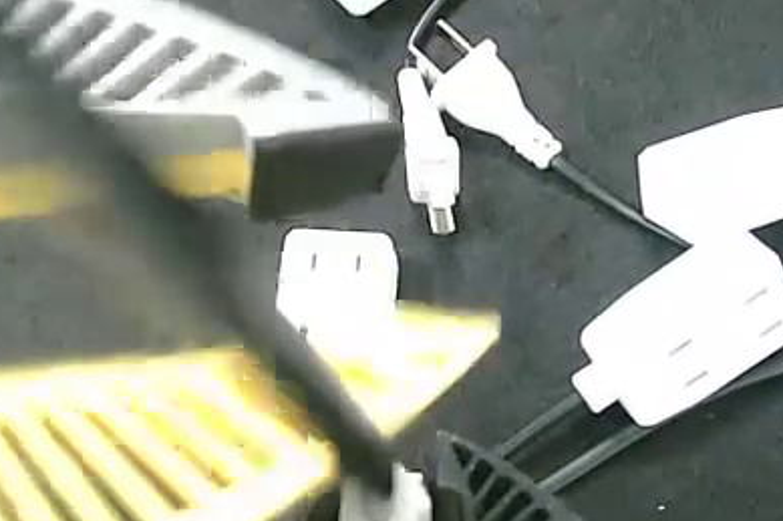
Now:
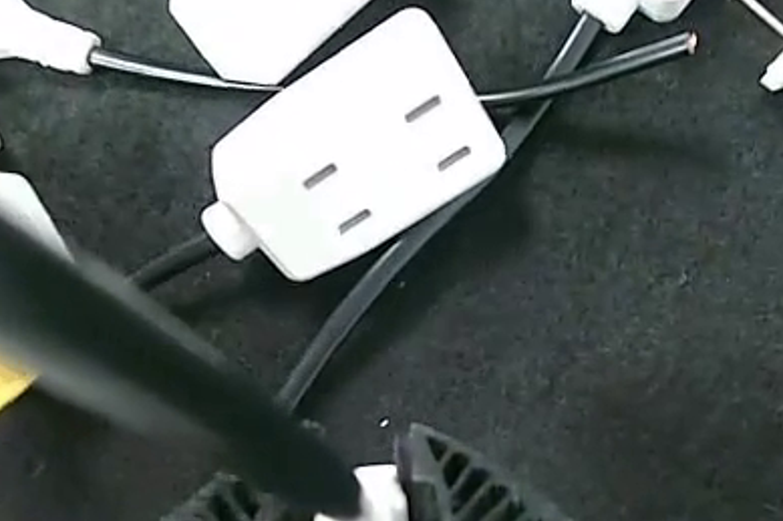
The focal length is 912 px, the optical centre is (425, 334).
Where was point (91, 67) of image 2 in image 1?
[549, 166]
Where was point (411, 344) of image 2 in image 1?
[701, 461]
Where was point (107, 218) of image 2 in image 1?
[516, 273]
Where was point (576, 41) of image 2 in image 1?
out of view
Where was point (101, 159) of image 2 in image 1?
[527, 231]
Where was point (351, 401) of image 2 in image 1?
[641, 480]
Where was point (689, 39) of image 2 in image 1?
out of view
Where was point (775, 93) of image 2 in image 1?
out of view
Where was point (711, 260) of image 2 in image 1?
out of view
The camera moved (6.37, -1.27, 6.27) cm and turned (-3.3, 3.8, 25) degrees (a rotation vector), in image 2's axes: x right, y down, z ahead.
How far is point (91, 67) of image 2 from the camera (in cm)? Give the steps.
Same point in image 1: (549, 166)
Lens distortion: small
Corrected for the turn = (549, 166) rotated by (3.3, -3.8, -25) degrees = (396, 89)
Disparity in x = 396 − 91 = 305 px
Pixels from centre = 396 − 425 = -29 px
Depth = (focal length × move right − pixels from centre × move ahead) ÷ disparity = (912 × 6.37 − (-29) × 6.27) ÷ 305 = (5809.44 − (-181.83)) ÷ 305 = 5991.27 ÷ 305 = 19.6 cm
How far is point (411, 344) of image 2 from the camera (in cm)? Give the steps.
Same point in image 1: (701, 461)
Lens distortion: small
Corrected for the turn = (701, 461) rotated by (3.3, -3.8, -25) degrees = (653, 295)
Disparity in x = 653 − 411 = 242 px
Pixels from centre = 653 − 425 = 228 px
Depth = (focal length × move right − pixels from centre × move ahead) ÷ disparity = (912 × 6.37 − 228 × 6.27) ÷ 242 = (5809.44 − 1429.56) ÷ 242 = 4379.88 ÷ 242 = 18.1 cm
